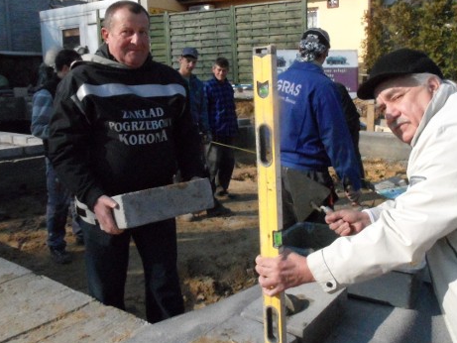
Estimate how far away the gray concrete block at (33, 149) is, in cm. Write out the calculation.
Endpoints: (23, 152), (44, 148)
Actual span ≈ 28.6 cm
Span in pixels = sqrt((44 - 23)^2 + (152 - 148)^2) = 21 px
Focal length ≈ 480 px
Depth = focal length * actual span / span in pixels = 480 * 28.6 / 21 = 653.7 cm
